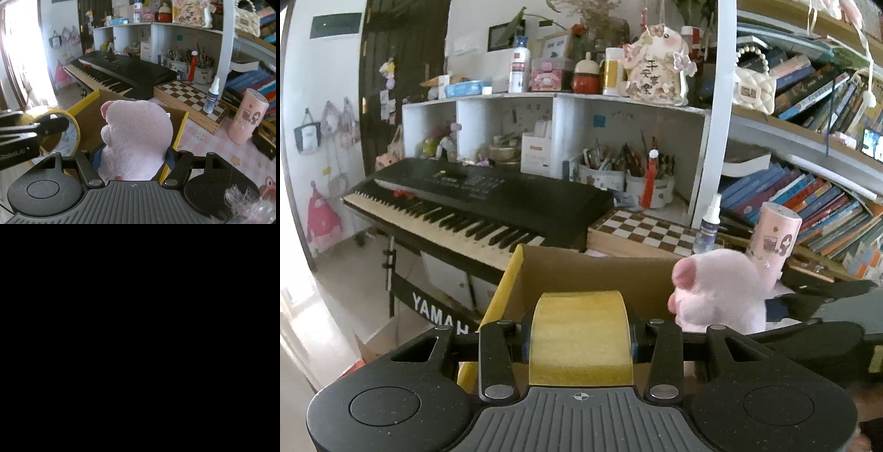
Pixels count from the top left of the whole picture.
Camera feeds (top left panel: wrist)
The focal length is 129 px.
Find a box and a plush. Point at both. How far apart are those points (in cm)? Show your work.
Box: pixel (89, 120), depth ≈ 34.4 cm
Plush: pixel (136, 138), depth ≈ 10.3 cm
Gap in the image plane ≈ 12.2 cm
Depth gap = 34.4 - 10.3 = 24.1 cm
Total distance = sqrt(gap in the image plane^2 + depth gap^2) = sqrt(12.2^2 + 24.1^2) = 27.0 cm
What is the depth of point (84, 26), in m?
1.686
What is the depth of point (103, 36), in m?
1.132
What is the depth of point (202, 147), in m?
0.311
